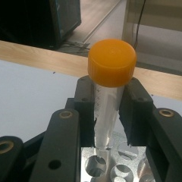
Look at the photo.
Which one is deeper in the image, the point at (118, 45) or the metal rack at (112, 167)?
The metal rack at (112, 167), I'd say.
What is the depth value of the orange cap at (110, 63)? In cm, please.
It's about 6.1 centimetres away.
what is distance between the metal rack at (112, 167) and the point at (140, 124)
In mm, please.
71 millimetres or so.
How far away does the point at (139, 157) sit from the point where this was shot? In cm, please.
The camera is 14.4 centimetres from the point at (139, 157).
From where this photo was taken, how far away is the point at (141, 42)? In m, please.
Somewhere near 1.806 metres.
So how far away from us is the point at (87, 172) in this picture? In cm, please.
12.7 centimetres from the camera.
